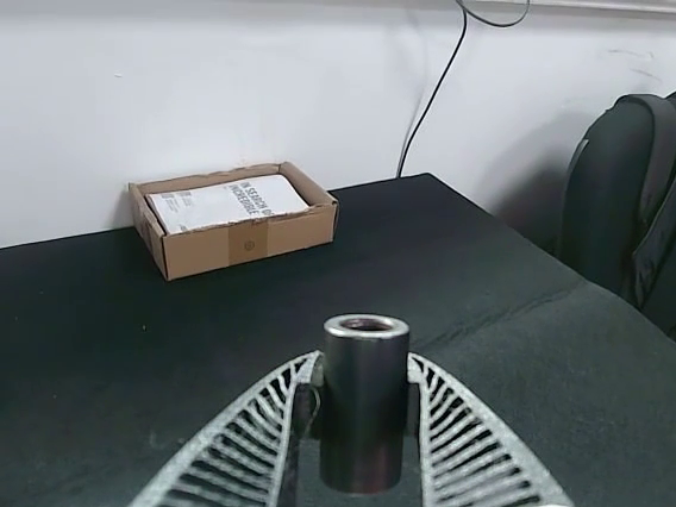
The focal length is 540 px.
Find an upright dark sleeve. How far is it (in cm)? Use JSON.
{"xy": [365, 399], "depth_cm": 12.1}
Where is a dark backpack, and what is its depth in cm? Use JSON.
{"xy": [673, 202], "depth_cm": 81.2}
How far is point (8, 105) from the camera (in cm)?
45.6
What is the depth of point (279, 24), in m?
0.551
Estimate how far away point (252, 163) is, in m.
0.619
